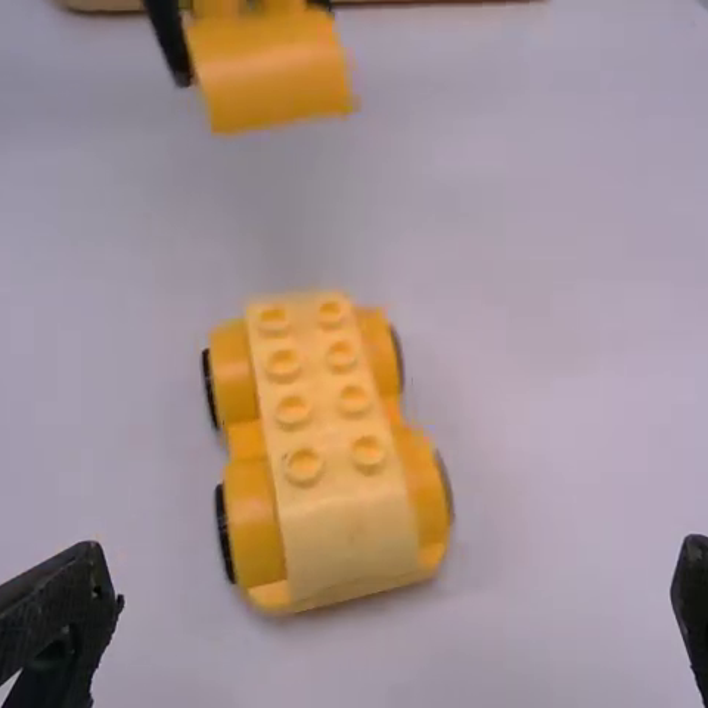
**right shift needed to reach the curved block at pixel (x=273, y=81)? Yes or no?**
no

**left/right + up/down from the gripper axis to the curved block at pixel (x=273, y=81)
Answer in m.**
0.026 left; 0.073 up

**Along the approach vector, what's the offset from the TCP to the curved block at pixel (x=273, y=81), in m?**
0.068

